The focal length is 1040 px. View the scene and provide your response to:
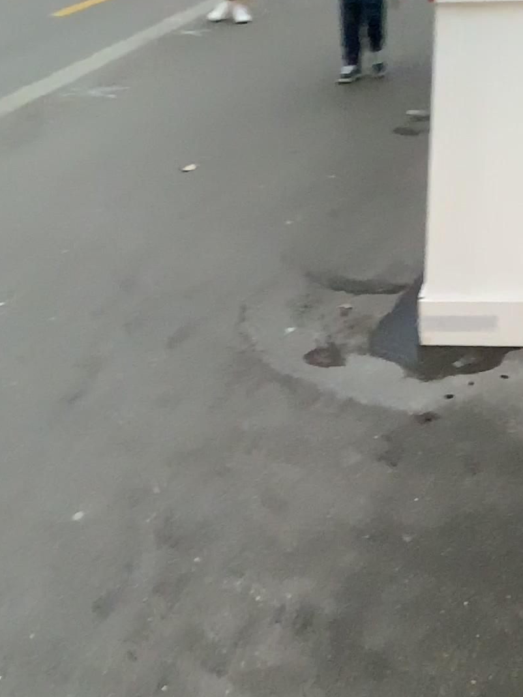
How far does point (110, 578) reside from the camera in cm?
224

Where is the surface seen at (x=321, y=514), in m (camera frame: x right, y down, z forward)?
(0.14, 0.38, 2.38)

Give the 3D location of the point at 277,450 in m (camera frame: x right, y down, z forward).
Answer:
(0.04, 0.26, 2.65)

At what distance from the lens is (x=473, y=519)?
2301 millimetres

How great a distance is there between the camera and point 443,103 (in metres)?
2.84

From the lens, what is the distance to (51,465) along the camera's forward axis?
2692 mm

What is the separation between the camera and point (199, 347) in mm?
3242

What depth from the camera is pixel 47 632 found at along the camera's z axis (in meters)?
2.09

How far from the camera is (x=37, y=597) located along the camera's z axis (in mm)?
2198

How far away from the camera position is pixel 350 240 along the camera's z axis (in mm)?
4009

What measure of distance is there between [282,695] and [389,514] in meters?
0.61

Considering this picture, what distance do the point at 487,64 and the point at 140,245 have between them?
1.79m

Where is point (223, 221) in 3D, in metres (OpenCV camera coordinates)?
(-0.15, -0.52, 4.32)

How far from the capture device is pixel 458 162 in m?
2.90

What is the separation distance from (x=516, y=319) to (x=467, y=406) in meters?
0.42
